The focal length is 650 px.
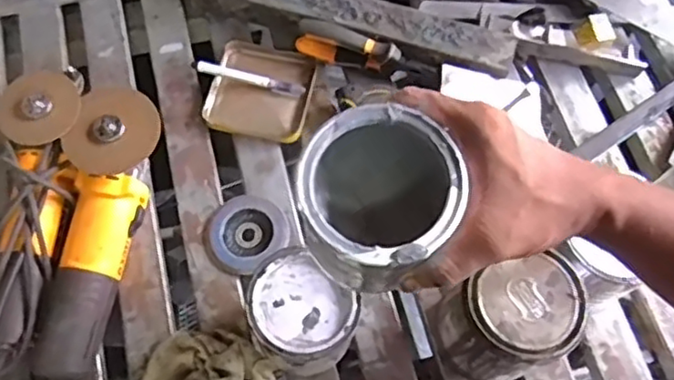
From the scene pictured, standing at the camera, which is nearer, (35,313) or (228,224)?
(35,313)

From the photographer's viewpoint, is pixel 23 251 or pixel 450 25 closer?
pixel 23 251

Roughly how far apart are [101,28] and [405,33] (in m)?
0.38

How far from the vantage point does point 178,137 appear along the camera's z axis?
0.75 m

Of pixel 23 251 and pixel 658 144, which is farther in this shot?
pixel 658 144

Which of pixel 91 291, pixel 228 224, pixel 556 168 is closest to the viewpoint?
pixel 556 168

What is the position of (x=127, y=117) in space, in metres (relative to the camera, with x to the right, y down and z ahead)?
(-0.210, -0.073, 0.651)

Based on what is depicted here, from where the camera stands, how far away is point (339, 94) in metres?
0.75

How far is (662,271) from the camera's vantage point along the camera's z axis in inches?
16.12

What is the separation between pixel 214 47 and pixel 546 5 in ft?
1.37

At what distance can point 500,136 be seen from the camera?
403 millimetres

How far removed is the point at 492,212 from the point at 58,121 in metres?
0.46

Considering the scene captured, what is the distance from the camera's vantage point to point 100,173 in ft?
2.13

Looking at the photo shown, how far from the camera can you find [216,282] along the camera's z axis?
0.68m

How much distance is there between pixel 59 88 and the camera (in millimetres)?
664

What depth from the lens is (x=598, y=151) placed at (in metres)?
0.76

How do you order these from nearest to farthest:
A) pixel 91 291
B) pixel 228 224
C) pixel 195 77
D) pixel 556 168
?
pixel 556 168
pixel 91 291
pixel 228 224
pixel 195 77

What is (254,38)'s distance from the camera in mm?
820

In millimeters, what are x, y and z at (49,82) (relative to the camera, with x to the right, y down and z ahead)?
(-294, -110, 661)

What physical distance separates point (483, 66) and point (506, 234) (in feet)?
1.30

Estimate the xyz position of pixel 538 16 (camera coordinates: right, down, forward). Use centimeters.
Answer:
(24.1, -20.7, 78.5)

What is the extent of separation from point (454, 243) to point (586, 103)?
46.9 cm

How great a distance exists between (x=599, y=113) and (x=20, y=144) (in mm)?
646
